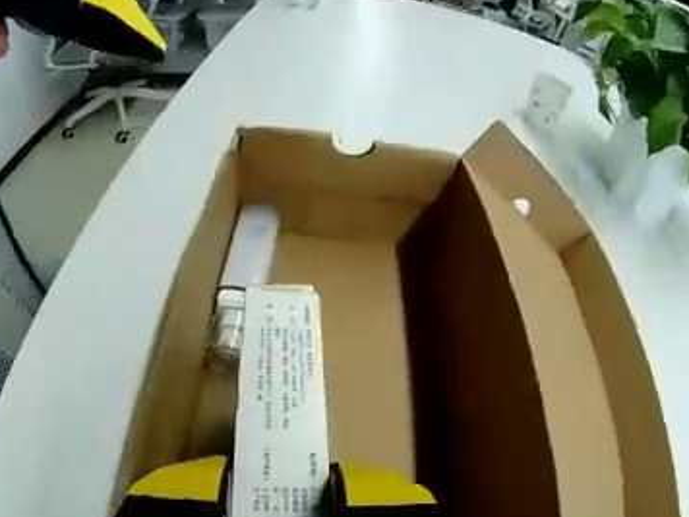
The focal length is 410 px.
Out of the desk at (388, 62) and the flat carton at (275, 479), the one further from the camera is the desk.
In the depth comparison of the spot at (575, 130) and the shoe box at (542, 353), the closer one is the shoe box at (542, 353).
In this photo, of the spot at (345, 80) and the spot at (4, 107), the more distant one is the spot at (4, 107).
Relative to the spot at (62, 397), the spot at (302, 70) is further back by 37.0 cm.
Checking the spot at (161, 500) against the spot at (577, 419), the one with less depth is the spot at (161, 500).
